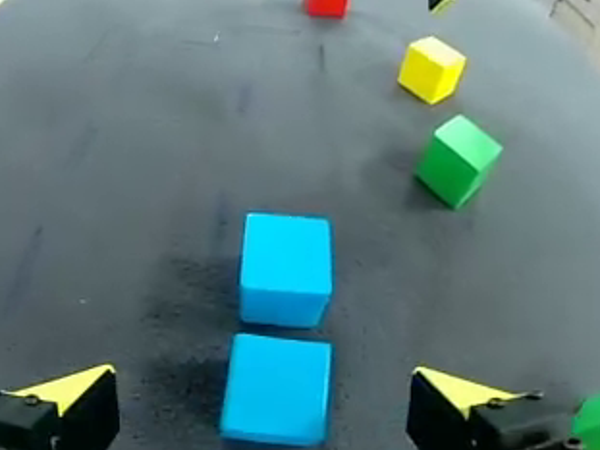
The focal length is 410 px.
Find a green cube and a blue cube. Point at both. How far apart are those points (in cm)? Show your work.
Green cube: at (460, 157), depth ≈ 17.4 cm
Blue cube: at (288, 250), depth ≈ 13.8 cm
Gap across the image ≈ 9.3 cm
Depth gap = 17.4 - 13.8 = 3.6 cm
Total distance = √(gap across the image² + depth gap²) = √(9.3² + 3.6²) = 10.0 cm
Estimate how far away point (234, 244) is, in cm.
17.4
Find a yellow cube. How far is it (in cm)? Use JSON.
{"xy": [433, 66], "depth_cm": 22.5}
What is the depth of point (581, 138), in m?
0.247
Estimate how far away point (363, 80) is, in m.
0.252
